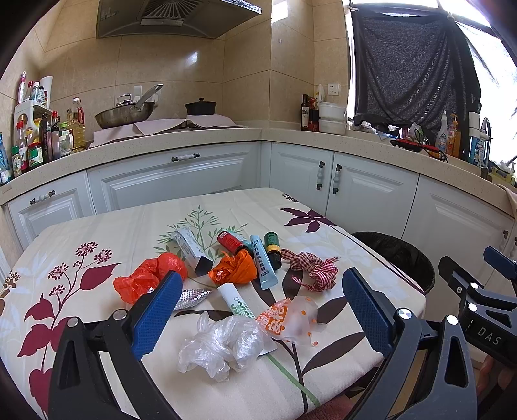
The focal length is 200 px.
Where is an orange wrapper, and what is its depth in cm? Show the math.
Pixel: (237, 270)
Endpoints: (208, 273), (254, 264)
Size in pixels = √((254 − 208)² + (273 − 264)²) = 47 px
Real size ≈ 5.8 cm
Distance from the camera = focal length × real size / size in pixels = 200 × 5.8 / 47 = 24.7 cm
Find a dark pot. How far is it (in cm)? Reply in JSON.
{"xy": [202, 107], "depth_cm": 91.6}
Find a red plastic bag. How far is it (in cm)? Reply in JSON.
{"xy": [151, 271], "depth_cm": 20.2}
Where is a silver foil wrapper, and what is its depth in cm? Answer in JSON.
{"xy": [191, 296], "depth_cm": 20.1}
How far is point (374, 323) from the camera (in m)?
0.069
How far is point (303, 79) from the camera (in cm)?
106.7
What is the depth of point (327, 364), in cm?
14.1
